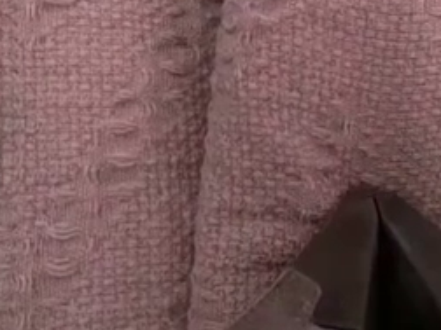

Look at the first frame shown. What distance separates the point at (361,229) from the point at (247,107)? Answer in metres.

0.033

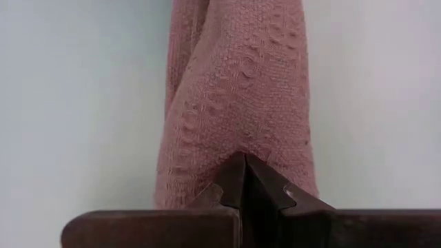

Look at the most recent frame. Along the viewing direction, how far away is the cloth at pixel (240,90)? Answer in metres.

0.104

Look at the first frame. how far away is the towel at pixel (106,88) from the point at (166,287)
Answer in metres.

0.042

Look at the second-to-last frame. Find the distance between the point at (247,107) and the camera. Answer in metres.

0.106

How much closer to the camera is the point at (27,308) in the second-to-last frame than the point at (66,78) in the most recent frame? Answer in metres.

0.029

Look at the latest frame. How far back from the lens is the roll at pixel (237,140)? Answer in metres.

0.104

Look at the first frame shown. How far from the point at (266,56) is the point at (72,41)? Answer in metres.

0.040

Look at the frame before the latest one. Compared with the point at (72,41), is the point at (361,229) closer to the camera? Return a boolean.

True

